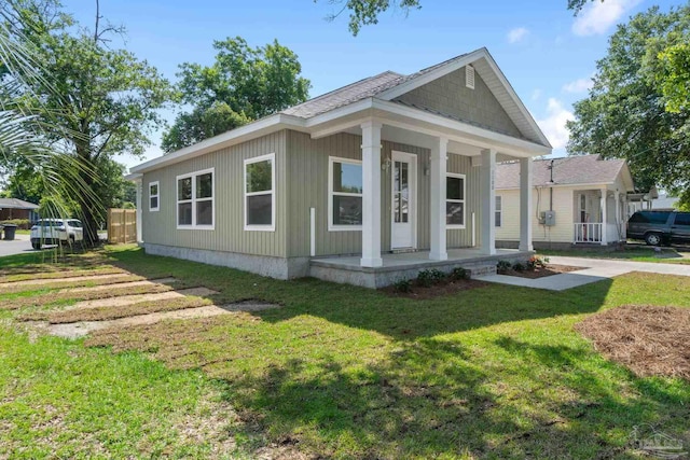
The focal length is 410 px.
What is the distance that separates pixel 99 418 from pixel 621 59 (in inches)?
1038

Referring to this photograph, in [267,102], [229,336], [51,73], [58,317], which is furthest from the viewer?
[267,102]

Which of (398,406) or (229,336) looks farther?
(229,336)

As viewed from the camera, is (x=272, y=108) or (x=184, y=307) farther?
(x=272, y=108)

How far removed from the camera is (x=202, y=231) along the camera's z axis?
10.9 m

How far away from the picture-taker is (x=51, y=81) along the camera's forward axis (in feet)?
8.80

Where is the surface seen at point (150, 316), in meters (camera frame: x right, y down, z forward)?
(-2.63, 1.17, 5.54)

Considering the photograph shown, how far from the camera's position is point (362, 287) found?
6.96 meters

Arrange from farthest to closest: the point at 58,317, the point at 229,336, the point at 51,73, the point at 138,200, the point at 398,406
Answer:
the point at 138,200
the point at 58,317
the point at 229,336
the point at 398,406
the point at 51,73

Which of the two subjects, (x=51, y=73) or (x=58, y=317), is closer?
(x=51, y=73)

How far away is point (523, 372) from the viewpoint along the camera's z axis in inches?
136

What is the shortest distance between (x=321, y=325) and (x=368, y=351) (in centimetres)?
110

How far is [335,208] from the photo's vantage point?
8.61 metres

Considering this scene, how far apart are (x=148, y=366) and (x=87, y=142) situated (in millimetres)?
1983

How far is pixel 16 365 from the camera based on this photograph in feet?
11.7

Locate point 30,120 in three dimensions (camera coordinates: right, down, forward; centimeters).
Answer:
(-167, -58, 217)

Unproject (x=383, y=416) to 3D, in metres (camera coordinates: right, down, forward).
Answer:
(0.25, 1.24, 2.72)

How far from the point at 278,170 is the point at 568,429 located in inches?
255

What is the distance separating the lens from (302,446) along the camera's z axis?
2.37 meters

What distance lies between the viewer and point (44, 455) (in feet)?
7.38

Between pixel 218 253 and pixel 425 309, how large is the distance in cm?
614

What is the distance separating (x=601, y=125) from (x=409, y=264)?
20.2 metres

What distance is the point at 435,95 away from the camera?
27.4 feet
